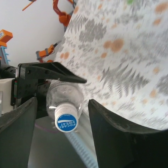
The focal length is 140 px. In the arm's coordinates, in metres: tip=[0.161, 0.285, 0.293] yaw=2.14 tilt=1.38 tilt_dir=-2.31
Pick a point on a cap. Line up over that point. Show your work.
Cap: pixel (66, 121)
Where the gripper would land: (164, 120)
Error right in the picture: about -0.020 m
Error up in the picture: about -0.019 m
Picture right, in the arm's axes = (cos(yaw), sin(yaw)) = (cos(2.14), sin(2.14)) = (-0.539, 0.842)
Picture up, in the arm's axes = (-sin(yaw), cos(yaw)) = (-0.842, -0.539)
Move = error right * picture right + error up * picture up = -0.020 * (-0.539, 0.842) + (-0.019) * (-0.842, -0.539) = (0.027, -0.007) m
Target = tip + move = (0.161, 0.285) + (0.027, -0.007) = (0.188, 0.278) m
Distance to move = sqrt(0.027^2 + (-0.007)^2) = 0.028 m
Lined up before moving (within 0.02 m)? 0.028 >= 0.02, so no
